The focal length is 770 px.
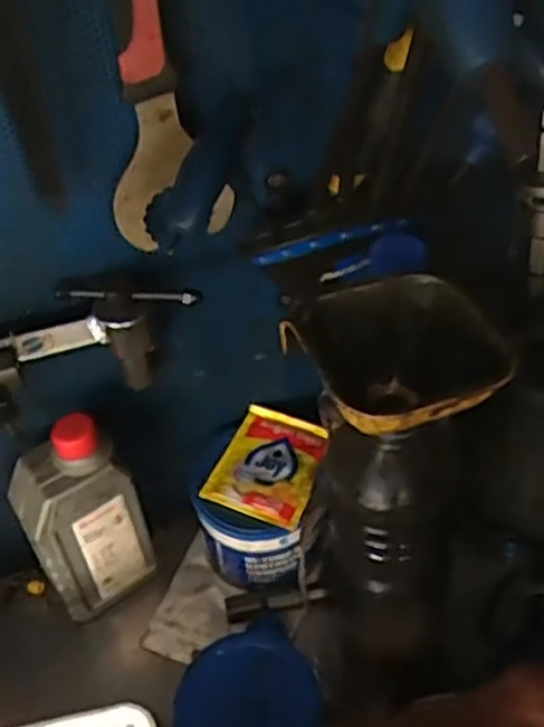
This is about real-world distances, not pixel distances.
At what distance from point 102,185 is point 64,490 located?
0.699 feet

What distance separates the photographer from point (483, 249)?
57.6cm

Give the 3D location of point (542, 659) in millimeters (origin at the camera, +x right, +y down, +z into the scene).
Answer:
(197, 214, 583)

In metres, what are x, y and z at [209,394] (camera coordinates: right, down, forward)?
(-0.051, 0.024, 0.626)

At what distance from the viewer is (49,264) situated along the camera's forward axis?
1.607 feet

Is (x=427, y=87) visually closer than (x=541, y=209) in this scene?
Yes

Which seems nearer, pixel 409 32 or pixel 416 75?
pixel 409 32

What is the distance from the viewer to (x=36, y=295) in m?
0.504

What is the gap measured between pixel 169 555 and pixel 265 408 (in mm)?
152

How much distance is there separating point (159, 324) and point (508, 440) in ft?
0.913

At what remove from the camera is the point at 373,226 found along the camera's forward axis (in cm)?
50.3

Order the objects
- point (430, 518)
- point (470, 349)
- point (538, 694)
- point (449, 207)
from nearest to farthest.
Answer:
point (538, 694), point (470, 349), point (430, 518), point (449, 207)

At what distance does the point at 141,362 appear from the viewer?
0.556 m

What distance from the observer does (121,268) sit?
19.72 inches

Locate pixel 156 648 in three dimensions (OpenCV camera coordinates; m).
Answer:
(-0.090, 0.221, 0.616)

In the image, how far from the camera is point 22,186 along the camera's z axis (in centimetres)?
45.4

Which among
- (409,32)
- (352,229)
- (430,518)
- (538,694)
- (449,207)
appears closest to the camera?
(538,694)

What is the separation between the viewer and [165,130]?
452 mm

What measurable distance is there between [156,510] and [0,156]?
0.344 metres

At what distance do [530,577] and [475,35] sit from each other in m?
0.438

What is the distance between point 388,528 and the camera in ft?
1.451

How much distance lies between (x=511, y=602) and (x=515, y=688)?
12.86 inches

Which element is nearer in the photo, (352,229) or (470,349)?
(470,349)
